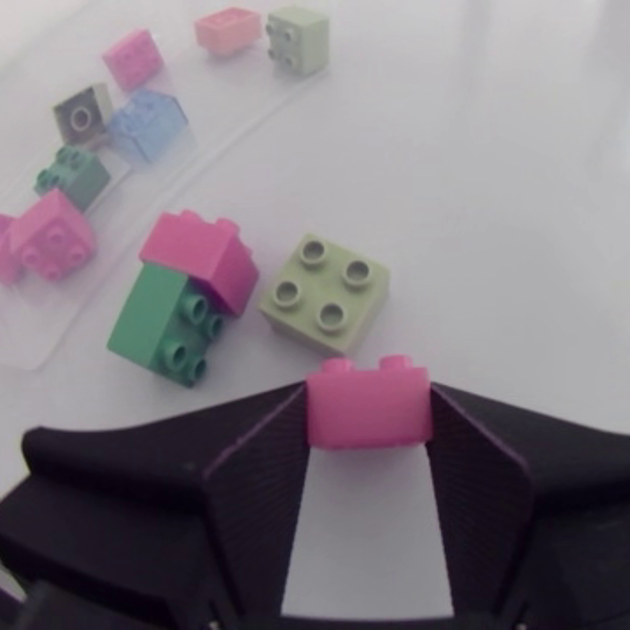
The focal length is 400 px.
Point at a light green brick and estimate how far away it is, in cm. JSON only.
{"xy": [328, 293], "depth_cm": 12.3}
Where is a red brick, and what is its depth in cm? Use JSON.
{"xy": [368, 403], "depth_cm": 9.5}
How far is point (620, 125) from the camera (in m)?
0.183
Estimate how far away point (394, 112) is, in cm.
18.4
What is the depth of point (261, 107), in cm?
18.9
